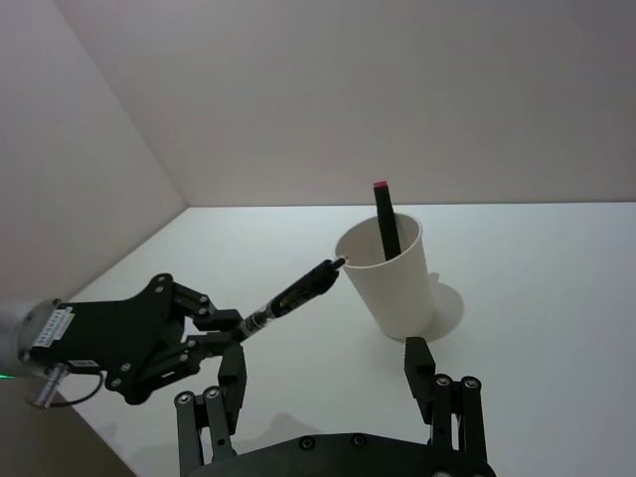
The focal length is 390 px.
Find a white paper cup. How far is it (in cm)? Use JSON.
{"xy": [394, 287], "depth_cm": 35.7}
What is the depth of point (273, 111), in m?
0.640
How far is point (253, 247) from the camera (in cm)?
66.6
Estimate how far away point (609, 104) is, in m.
0.378
